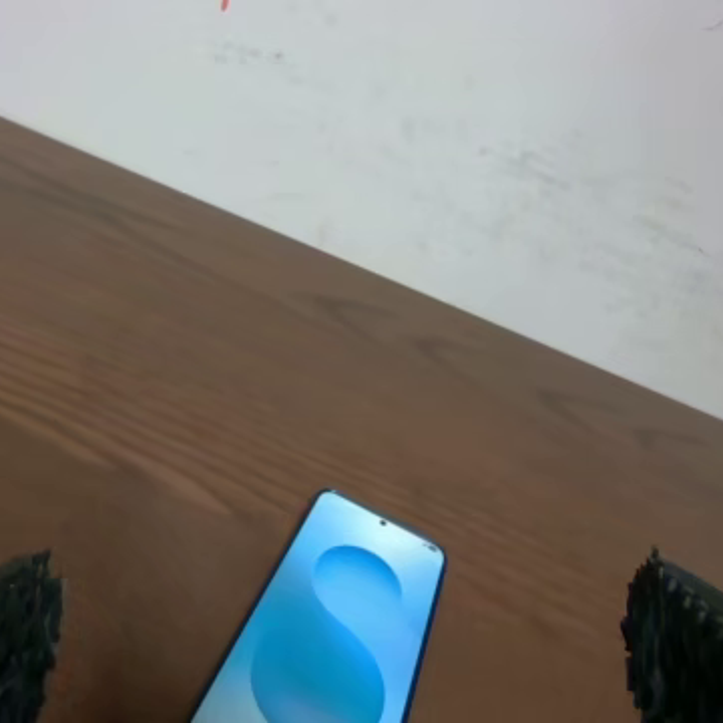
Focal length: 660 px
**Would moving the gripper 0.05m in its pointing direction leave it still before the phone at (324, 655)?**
Yes

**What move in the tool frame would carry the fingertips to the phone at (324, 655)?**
Left: 0.009m, down: 0.151m, forward: 0.114m

